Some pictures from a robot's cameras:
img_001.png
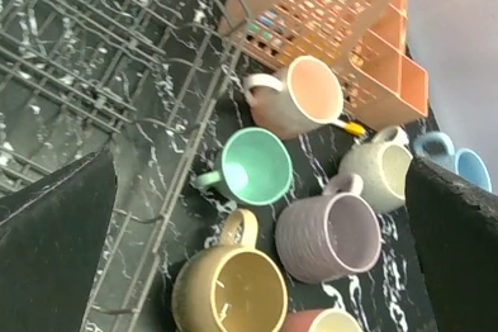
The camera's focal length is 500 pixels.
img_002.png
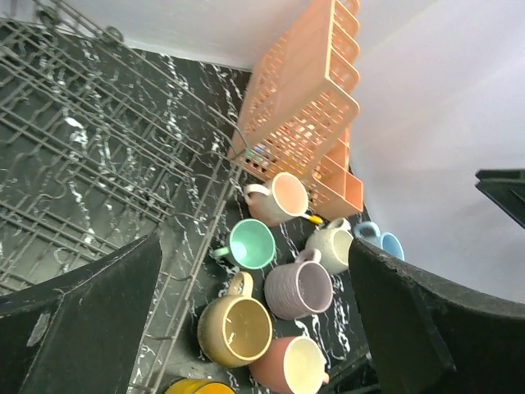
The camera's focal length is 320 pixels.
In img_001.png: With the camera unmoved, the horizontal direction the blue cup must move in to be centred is left.
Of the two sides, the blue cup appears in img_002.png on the right.
